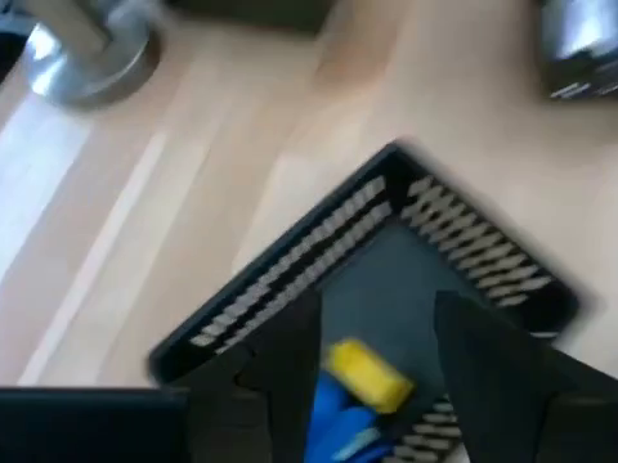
Prompt: Pixel 464,72 and pixel 162,45: distance? (Unit: mm) No need to be exact.
Response: approx 226 mm

Prompt: Out of pixel 232,142 and pixel 439,269, which is closer in?
Response: Pixel 439,269, by the look of it.

Prompt: Let me know the depth of pixel 464,72. (Unit: mm) No need to be exact.
Response: Somewhere near 272 mm.

